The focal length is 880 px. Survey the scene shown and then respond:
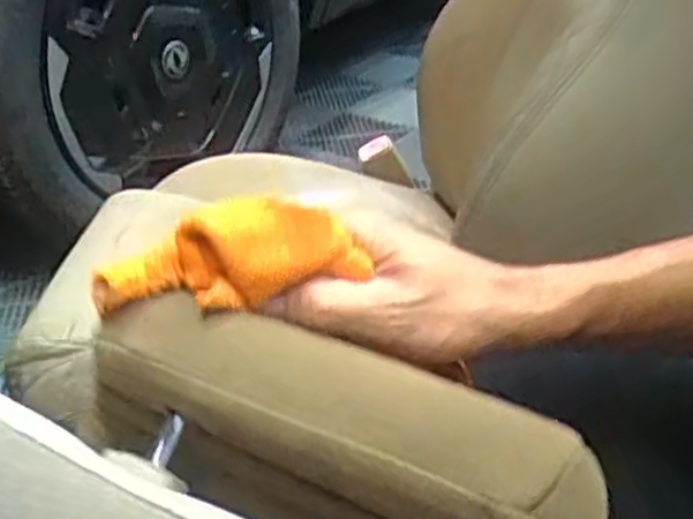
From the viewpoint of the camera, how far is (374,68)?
2284mm

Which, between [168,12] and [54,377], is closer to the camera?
[54,377]

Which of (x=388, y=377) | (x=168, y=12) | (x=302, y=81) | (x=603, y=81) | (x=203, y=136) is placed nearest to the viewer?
(x=388, y=377)

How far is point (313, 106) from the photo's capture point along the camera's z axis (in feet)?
6.44

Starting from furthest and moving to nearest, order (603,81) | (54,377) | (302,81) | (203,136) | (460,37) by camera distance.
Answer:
(302,81) > (203,136) > (460,37) > (54,377) > (603,81)

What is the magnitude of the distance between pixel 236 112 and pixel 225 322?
4.330 ft

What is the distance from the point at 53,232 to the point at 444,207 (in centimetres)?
60.9

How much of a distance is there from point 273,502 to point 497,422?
10.7 centimetres

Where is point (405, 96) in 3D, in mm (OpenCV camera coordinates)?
(139, -385, 2074)

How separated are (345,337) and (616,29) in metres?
0.36

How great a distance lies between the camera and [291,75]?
1.81 m

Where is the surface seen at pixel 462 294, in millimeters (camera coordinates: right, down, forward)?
(53, 16, 401)

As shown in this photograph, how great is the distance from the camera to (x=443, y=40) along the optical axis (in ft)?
3.71

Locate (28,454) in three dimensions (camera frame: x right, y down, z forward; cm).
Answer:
(-13.1, 8.0, 35.7)

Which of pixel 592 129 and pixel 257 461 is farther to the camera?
pixel 592 129

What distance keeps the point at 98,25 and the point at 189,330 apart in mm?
1041

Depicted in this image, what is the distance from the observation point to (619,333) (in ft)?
1.40

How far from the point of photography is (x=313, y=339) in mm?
389

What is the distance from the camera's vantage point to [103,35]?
130.8cm

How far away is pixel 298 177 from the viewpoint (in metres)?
1.25

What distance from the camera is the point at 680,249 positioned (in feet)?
1.45

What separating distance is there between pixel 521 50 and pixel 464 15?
109mm

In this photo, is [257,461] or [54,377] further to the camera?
[54,377]
